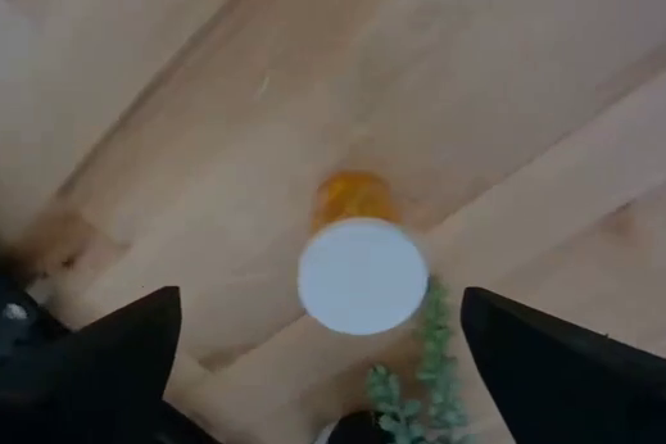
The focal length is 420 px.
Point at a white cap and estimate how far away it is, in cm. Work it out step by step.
Pixel: (362, 267)
Edges: (298, 276), (427, 276)
Size in the image = 427 - 298 = 129 px
Real size ≈ 4.6 cm
Depth = focal length * real size / size in the image = 420 * 4.6 / 129 = 15.0 cm
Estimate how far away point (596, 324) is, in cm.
22.9
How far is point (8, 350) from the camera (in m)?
0.226
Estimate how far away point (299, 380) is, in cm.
26.4
